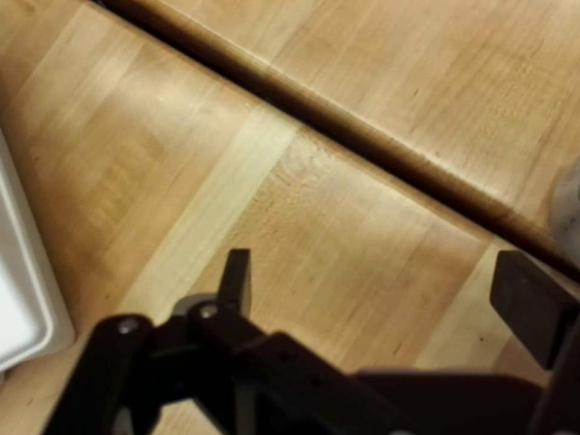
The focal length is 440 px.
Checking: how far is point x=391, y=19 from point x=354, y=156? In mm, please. Best guess: 77 mm.
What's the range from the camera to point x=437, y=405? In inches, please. Somewhere near 3.4 in.
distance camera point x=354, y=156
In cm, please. Around 22.4 cm.
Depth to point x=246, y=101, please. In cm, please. Looks like 24.1 cm.
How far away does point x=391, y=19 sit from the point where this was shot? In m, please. The camera is 0.233 m from point x=391, y=19.
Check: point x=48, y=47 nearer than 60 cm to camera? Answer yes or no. yes
